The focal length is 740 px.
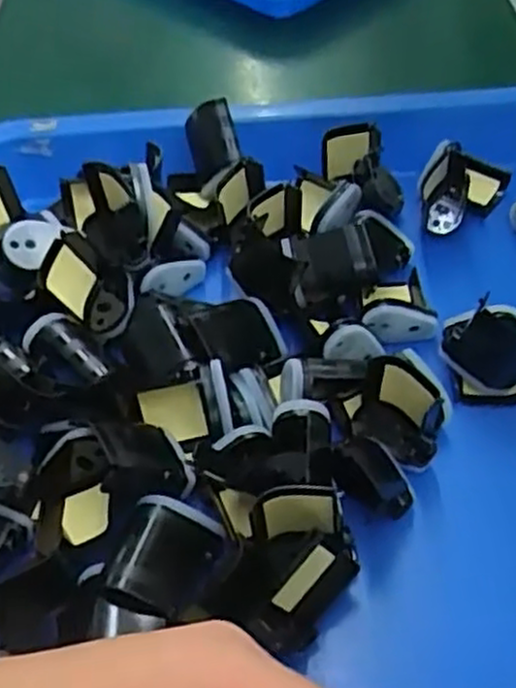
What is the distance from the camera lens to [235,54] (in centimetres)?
62.3

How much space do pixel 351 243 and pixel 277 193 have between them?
5.1 centimetres

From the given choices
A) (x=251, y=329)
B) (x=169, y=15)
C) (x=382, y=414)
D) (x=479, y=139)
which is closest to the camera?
(x=382, y=414)

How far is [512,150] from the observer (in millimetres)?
412

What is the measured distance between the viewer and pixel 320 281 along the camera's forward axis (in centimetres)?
34.3

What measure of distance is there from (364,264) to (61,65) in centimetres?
48.4

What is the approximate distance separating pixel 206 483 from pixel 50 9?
1.785 ft

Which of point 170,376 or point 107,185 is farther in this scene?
point 107,185

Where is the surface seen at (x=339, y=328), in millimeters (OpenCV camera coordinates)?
(35, -7, 309)

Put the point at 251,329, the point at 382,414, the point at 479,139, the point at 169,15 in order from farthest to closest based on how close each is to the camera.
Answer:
the point at 169,15, the point at 479,139, the point at 251,329, the point at 382,414

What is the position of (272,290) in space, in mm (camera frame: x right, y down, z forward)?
(7, -24, 337)

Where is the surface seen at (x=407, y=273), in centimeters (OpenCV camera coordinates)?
(7.6, -3.6, 36.8)

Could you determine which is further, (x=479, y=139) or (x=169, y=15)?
(x=169, y=15)

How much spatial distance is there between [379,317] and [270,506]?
110 mm

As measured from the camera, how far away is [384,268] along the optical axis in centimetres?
36.9

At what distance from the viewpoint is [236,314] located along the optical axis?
0.34 meters

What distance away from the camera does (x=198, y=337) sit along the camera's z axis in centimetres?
32.7

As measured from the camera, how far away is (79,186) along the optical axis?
1.193ft

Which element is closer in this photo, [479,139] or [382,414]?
[382,414]

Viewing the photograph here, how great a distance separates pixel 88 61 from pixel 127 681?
66.1 centimetres

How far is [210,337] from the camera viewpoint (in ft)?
1.08

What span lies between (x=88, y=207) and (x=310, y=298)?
0.382ft

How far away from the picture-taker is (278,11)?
567 millimetres
